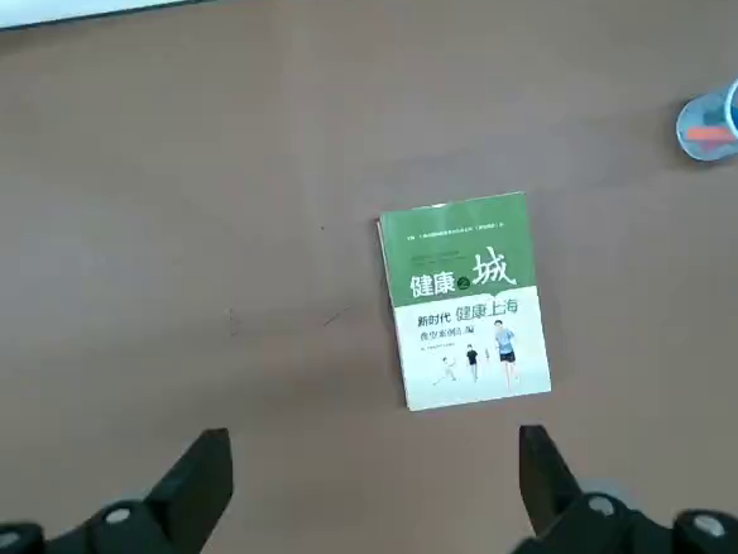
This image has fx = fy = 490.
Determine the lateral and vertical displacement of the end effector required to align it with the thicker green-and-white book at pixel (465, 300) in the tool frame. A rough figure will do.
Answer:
0.08 metres right, 0.05 metres down.
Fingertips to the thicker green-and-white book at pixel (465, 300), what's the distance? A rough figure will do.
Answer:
0.44 metres.
